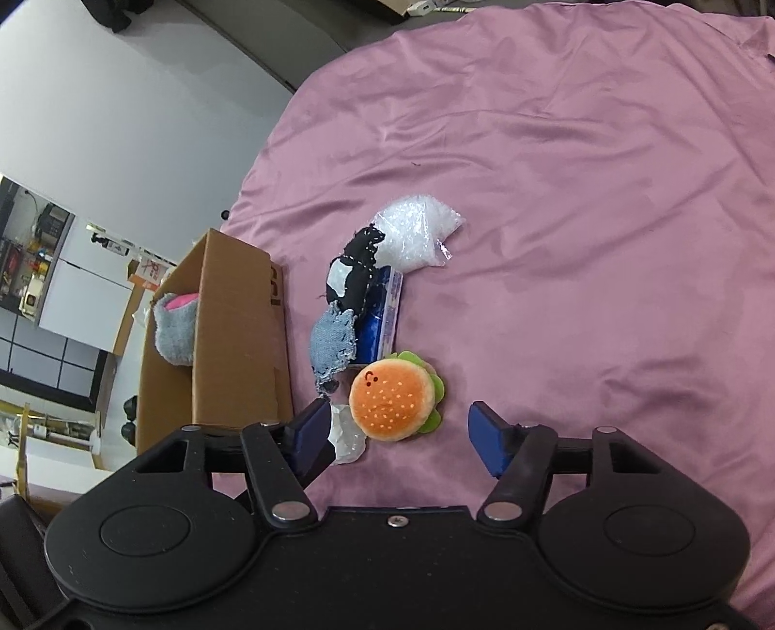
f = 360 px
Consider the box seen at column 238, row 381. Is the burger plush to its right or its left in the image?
Right
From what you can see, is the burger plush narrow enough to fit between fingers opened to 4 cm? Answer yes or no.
No
